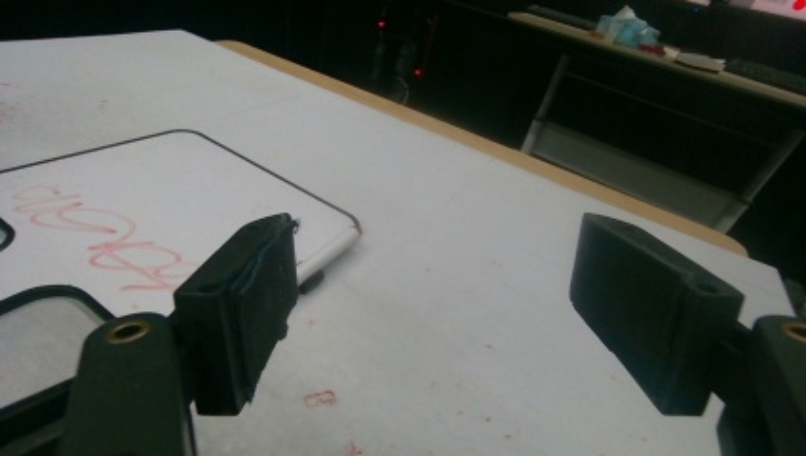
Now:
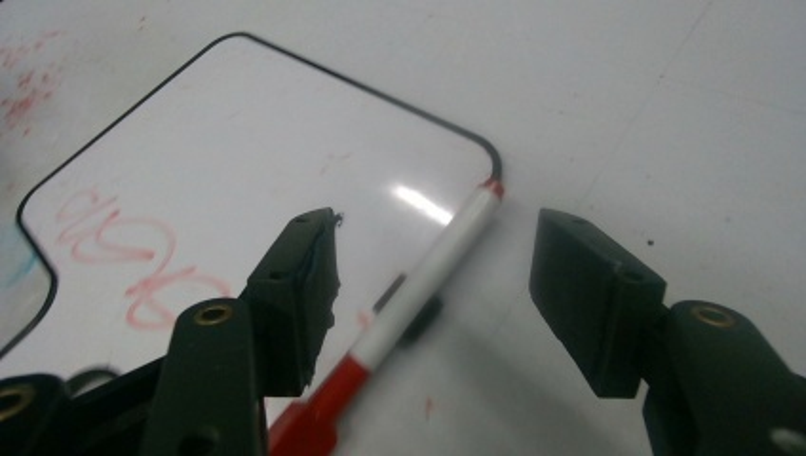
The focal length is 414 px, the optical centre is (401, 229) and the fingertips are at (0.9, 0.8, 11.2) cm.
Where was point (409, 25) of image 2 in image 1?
[311, 159]
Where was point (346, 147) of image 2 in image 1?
[269, 202]
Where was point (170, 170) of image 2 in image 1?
[131, 189]
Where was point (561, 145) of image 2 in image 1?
[390, 225]
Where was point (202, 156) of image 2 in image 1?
[160, 187]
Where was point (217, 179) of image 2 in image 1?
[173, 201]
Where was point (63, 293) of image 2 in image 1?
[21, 241]
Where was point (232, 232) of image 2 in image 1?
[186, 229]
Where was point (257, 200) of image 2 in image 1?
[205, 217]
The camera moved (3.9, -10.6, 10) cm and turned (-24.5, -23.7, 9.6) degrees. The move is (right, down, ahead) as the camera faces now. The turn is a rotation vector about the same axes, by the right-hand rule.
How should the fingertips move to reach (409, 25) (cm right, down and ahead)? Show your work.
In image 1: (311, 159)
Lens distortion: small
With the camera's turn undone = (311, 159) rotated by (24.5, 23.7, -9.6) degrees = (457, -46)
Parallax in y = -46 - 25 = -71 px
Pixels from centre = -46 - 229 = -275 px
Depth = (focal length · move down - pixels from centre · move ahead) / parallax = (414 · (-10.6) - (-275) · 10) / (-71) = (-4388.4 - (-2750)) / (-71) = -1638.4 / (-71) = 23.1 cm
Right of the camera = (x - centre x) · depth / focal length = (409 - 401) · 23.1 / 414 = 0.4 cm
Down from the camera = (y - centre y) · depth / focal length = (25 - 229) · 23.1 / 414 = -11.4 cm
Offset = (right, down, depth) - fingertips = (0.4, -11.4, 23.1) - (0.9, 0.8, 11.2) = (-0.5, -12.2, 11.9) cm
Between the fingers? no
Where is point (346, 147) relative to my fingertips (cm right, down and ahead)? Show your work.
In image 1: (269, 202)
Lens distortion: small
With the camera's turn undone = (269, 202) rotated by (24.5, 23.7, -9.6) degrees = (423, 22)
Parallax in y = 22 - 147 = -125 px
Pixels from centre = 22 - 229 = -207 px
Depth = (focal length · move down - pixels from centre · move ahead) / parallax = (414 · (-10.6) - (-207) · 10) / (-125) = (-4388.4 - (-2070)) / (-125) = -2318.4 / (-125) = 18.5 cm
Right of the camera = (x - centre x) · depth / focal length = (346 - 401) · 18.5 / 414 = -2.5 cm
Down from the camera = (y - centre y) · depth / focal length = (147 - 229) · 18.5 / 414 = -3.7 cm
Offset = (right, down, depth) - fingertips = (-2.5, -3.7, 18.5) - (0.9, 0.8, 11.2) = (-3.4, -4.5, 7.3) cm
Between the fingers? no
